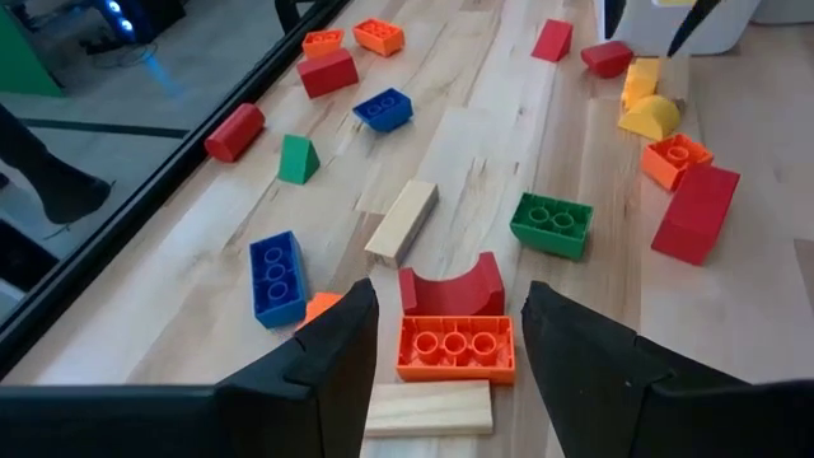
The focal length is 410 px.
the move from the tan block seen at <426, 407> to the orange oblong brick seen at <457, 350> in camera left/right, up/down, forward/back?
Right: 0.7 inches, up: 1.0 inches, forward: 0.8 inches.

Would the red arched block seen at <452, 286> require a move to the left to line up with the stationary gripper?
Yes.

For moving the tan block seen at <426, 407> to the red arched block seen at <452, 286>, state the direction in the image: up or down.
Up.

